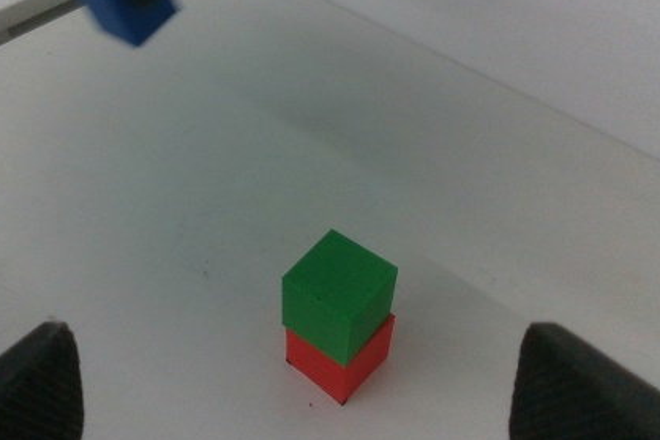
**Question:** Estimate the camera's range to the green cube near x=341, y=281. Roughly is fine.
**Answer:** about 41 centimeters

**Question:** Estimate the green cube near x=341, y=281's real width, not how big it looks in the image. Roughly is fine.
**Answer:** about 6 centimeters

